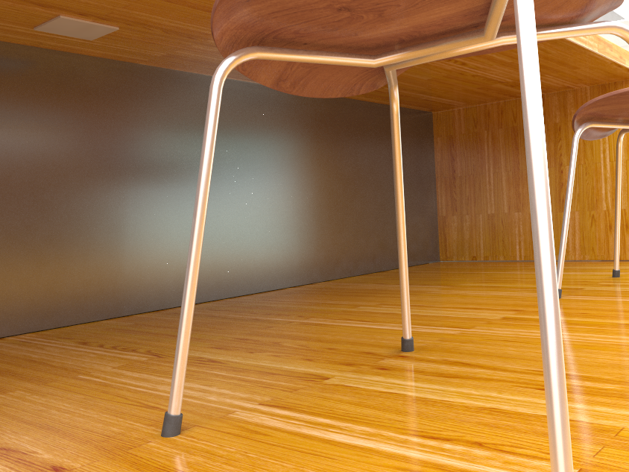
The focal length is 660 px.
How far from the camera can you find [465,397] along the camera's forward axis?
67 cm

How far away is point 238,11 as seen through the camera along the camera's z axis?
1.91ft

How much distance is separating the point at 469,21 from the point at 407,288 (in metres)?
0.40

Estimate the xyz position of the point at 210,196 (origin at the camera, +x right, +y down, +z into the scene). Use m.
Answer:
(-0.26, -0.10, 1.63)

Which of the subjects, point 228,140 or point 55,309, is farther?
point 228,140

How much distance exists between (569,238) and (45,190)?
163 centimetres

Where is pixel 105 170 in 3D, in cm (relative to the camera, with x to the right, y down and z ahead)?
(-45, -14, 141)

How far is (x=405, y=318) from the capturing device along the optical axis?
899 millimetres

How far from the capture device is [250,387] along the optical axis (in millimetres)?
761

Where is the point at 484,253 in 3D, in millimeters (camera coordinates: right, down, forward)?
(607, 64, 2374)

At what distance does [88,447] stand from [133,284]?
0.90 m

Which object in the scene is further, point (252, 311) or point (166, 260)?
point (166, 260)

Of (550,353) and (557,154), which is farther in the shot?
(557,154)

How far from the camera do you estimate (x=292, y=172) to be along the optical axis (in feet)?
6.13

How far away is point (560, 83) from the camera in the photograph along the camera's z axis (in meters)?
2.05

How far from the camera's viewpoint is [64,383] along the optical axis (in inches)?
32.7

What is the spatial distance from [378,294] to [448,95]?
2.79 feet

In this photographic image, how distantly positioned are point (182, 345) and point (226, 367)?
28 centimetres

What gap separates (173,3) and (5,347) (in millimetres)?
650

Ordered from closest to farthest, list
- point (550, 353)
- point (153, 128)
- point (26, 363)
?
point (550, 353) → point (26, 363) → point (153, 128)

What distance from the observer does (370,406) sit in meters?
0.66

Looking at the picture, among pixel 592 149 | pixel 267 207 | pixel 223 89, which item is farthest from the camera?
pixel 592 149

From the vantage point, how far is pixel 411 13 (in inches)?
21.7
